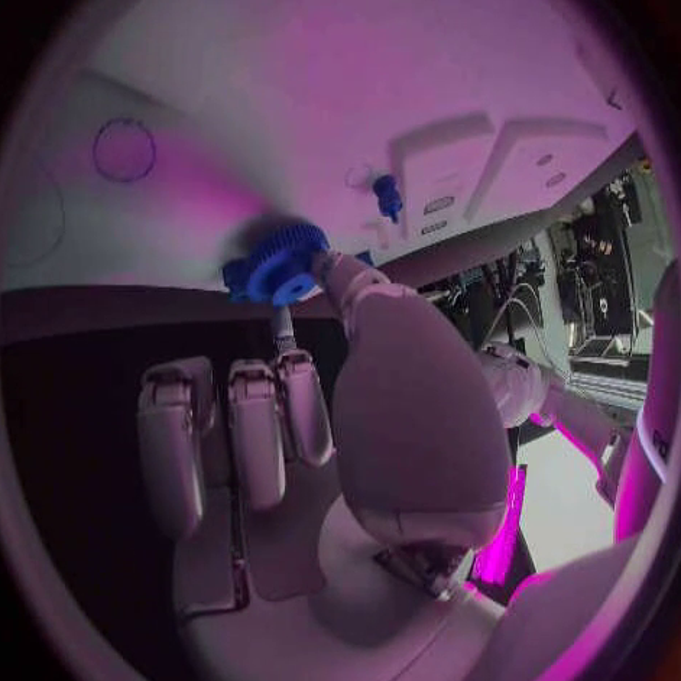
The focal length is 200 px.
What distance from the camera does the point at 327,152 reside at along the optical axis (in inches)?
2.78

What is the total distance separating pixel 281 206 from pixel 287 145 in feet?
0.116

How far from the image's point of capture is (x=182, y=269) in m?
0.103

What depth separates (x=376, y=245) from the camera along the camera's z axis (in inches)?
7.25

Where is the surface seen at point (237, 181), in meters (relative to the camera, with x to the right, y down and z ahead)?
(-0.044, -0.055, 0.067)

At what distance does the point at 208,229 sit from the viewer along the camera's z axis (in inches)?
3.32

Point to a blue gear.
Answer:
[273,265]

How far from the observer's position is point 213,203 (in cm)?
7.0

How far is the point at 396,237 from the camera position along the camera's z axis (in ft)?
0.584

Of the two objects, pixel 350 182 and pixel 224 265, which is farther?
pixel 224 265

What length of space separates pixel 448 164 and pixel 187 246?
5.94 inches

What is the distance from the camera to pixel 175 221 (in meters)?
0.067

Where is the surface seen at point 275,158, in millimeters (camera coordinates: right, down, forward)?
(-27, -60, 64)

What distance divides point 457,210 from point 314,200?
12.6cm

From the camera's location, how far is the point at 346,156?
2.97 inches

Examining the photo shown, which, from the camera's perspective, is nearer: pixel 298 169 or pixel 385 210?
pixel 298 169

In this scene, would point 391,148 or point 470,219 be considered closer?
point 391,148

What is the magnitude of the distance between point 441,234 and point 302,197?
0.524ft
